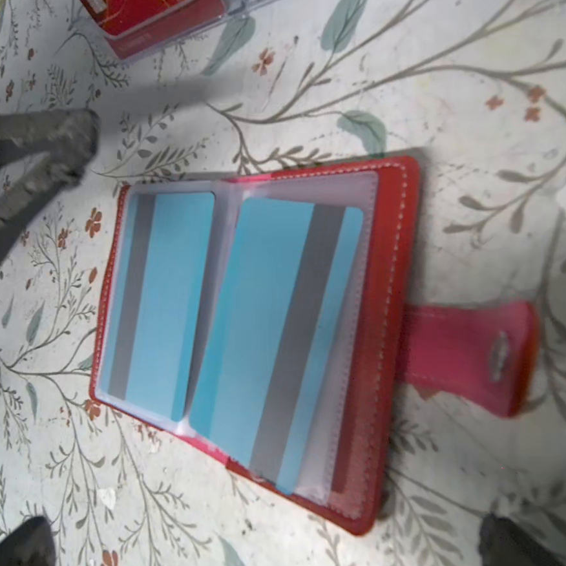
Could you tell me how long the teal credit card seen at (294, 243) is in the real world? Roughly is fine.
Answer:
86 millimeters
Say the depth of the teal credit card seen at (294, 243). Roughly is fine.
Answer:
148 millimeters
